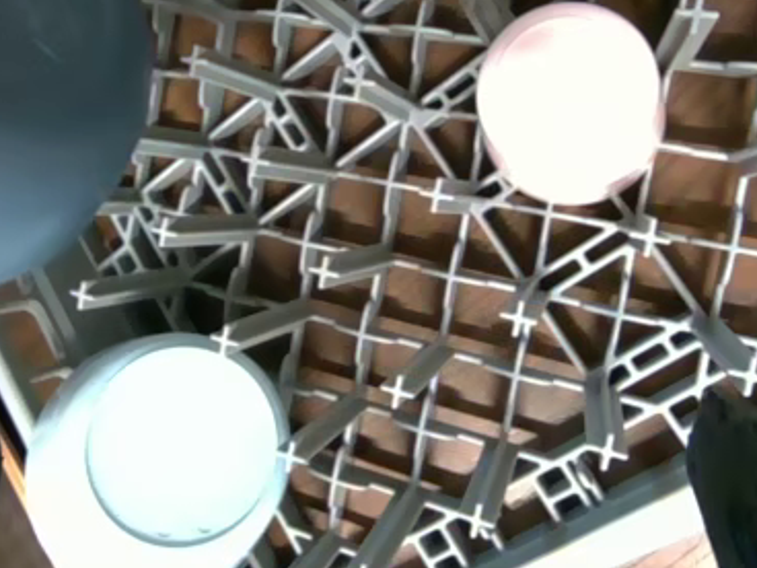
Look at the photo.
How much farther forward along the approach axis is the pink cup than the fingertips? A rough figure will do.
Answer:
6 in
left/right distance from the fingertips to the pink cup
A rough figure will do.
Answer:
Right 3 in
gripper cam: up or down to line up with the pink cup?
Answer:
Up
